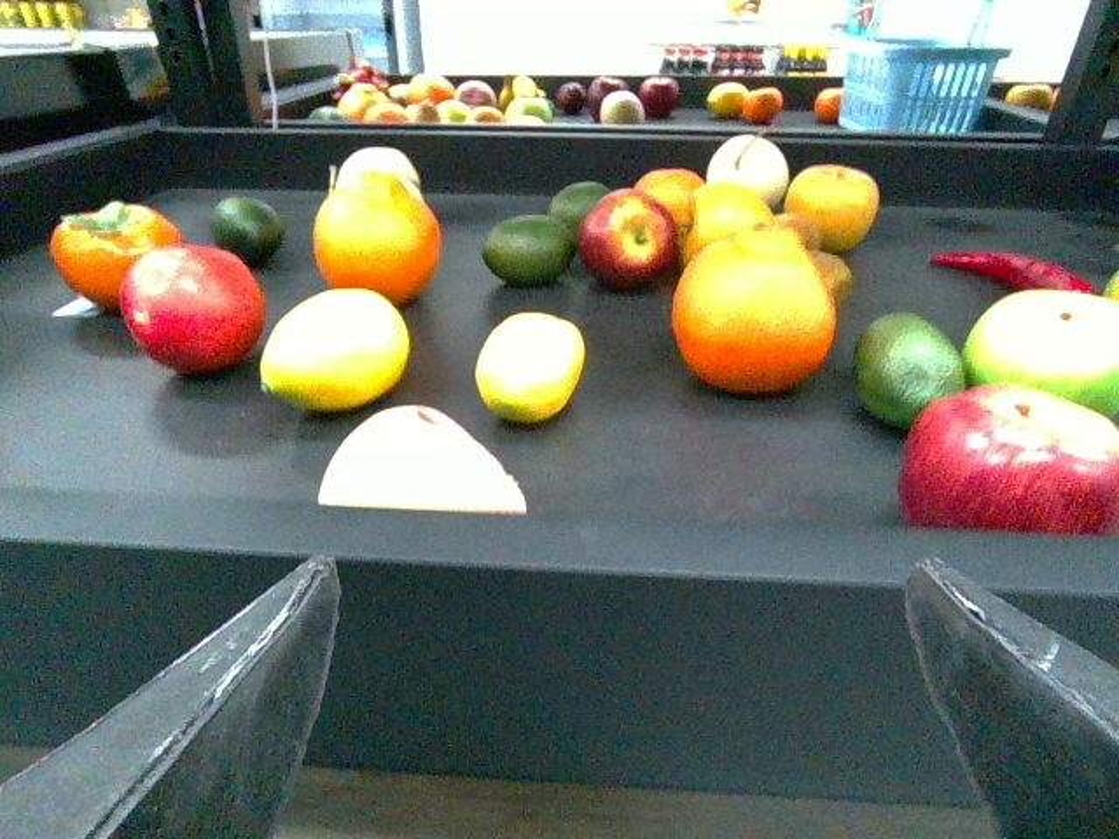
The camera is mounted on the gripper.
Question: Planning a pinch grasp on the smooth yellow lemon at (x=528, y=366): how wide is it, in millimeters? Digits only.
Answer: 58

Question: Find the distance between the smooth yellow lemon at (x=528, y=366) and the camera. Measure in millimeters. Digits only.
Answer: 382

